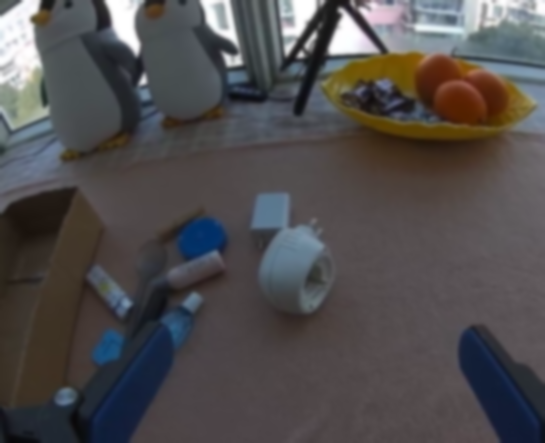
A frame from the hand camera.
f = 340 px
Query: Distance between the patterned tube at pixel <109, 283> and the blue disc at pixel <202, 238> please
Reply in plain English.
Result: They're about 11.1 cm apart.
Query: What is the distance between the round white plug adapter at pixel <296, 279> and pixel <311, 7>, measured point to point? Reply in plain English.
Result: My estimate is 45.3 cm.
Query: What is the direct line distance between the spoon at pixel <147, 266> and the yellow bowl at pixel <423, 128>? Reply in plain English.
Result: It's about 32.7 cm.
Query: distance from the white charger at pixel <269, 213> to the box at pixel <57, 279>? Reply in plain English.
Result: That's roughly 22.4 cm.
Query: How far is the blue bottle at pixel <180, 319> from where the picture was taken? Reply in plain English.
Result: Close to 27.7 cm.
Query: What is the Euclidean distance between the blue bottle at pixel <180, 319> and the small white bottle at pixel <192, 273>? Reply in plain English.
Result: Best guess: 4.4 cm.
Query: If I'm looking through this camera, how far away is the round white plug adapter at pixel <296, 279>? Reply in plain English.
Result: Maybe 24.1 cm.
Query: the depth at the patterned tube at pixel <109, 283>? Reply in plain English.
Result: 31.8 cm, roughly.
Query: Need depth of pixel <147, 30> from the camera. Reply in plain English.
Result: 40.5 cm, roughly.
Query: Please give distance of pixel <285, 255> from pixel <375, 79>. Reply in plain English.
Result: Straight line: 35.8 cm.
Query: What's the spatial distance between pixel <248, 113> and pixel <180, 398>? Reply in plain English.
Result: Close to 39.8 cm.
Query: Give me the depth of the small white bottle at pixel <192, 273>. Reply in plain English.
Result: About 30.1 cm from the camera.
